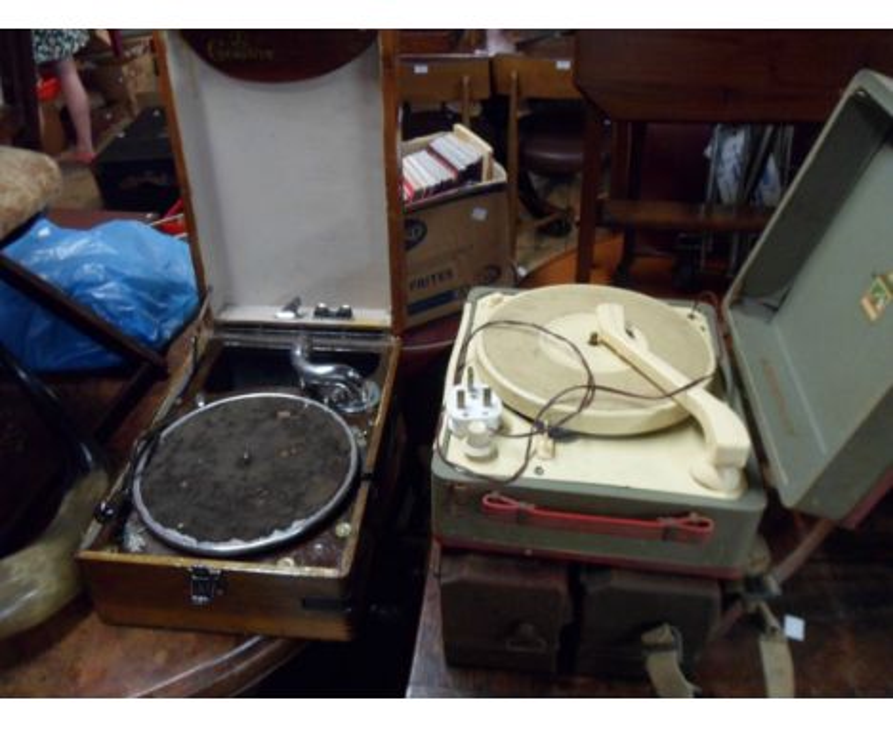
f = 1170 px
**Quick check: width of the open case lid at (289,172)? Answer in a sentence.**
The open case lid at (289,172) has a width of 0.9 feet.

**I'd like to know the distance between the open case lid at (289,172) and the cardboard box at (455,245). Answer in a sentence.**
The Euclidean distance from the open case lid at (289,172) to the cardboard box at (455,245) measures 1.1 feet.

**Can u tell how long the gramophone turntable platter at (561,365) is
Answer in a sentence.**
At its longest, the gramophone turntable platter at (561,365) measures roughly 0.8 feet.

**Compute the depth of the open case lid at (289,172) in camera coordinates. Answer in a sentence.**
Along the camera's viewing axis, the open case lid at (289,172) is 4.9 feet out.

